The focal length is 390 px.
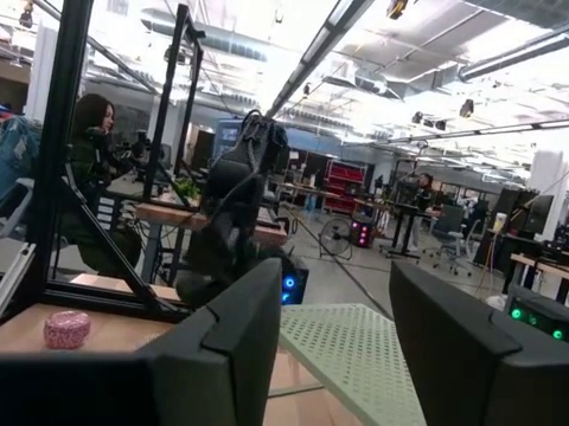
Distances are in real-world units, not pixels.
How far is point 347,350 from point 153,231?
69.10 inches

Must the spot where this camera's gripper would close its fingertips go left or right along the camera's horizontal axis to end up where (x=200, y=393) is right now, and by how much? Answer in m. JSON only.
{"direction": "left", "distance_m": 0.026}

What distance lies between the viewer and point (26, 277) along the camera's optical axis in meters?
0.71

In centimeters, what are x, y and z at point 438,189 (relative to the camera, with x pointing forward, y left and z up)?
(550.2, -224.9, 33.9)

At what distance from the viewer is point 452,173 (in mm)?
5656

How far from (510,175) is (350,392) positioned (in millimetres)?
6042

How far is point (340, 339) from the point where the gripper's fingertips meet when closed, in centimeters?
41.6

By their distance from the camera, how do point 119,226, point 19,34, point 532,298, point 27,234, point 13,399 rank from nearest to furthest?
point 13,399 → point 27,234 → point 119,226 → point 532,298 → point 19,34

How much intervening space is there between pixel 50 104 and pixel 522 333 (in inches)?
30.96

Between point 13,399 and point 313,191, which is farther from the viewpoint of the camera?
point 313,191

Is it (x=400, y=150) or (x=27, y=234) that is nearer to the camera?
(x=27, y=234)

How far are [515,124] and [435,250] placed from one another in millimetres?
2081

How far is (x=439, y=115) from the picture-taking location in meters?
5.58

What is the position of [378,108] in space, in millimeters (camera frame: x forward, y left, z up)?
(5712, -1425, 1581)

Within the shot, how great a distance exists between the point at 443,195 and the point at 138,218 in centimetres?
458.2

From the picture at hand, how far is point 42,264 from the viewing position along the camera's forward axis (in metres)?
0.72

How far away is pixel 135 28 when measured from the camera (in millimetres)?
5048

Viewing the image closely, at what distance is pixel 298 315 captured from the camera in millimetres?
544

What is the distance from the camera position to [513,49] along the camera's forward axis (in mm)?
3872

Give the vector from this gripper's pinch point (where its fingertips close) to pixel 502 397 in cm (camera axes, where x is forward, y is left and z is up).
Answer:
(-5.3, -1.6, -1.0)

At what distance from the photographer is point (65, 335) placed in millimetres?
587

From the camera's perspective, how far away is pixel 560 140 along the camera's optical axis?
4917 millimetres

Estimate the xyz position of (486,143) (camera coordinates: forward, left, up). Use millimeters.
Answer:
(5439, -2955, 1014)

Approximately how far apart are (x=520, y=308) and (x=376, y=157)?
319.4 centimetres

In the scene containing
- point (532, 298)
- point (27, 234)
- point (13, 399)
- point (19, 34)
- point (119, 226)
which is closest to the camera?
point (13, 399)

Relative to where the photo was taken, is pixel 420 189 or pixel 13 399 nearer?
pixel 13 399

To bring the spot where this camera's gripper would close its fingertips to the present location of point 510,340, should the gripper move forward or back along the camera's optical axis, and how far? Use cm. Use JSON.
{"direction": "back", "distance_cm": 4.8}
